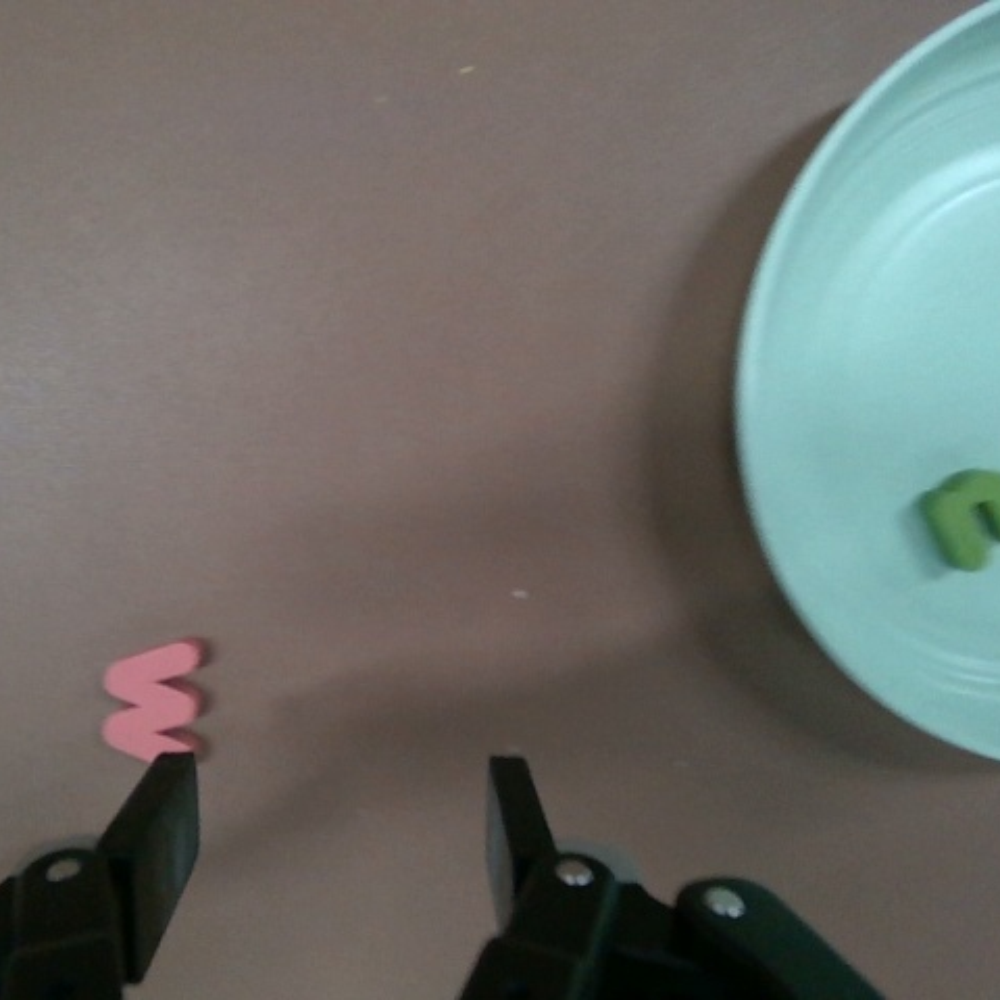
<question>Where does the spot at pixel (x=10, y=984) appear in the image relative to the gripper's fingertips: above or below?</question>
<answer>Below.</answer>
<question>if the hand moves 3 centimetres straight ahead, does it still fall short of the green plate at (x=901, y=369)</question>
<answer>Yes.</answer>
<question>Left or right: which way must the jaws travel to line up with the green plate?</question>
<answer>Right.</answer>
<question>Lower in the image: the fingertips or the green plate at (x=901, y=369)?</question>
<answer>The fingertips.</answer>
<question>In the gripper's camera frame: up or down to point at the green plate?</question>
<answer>Up.</answer>
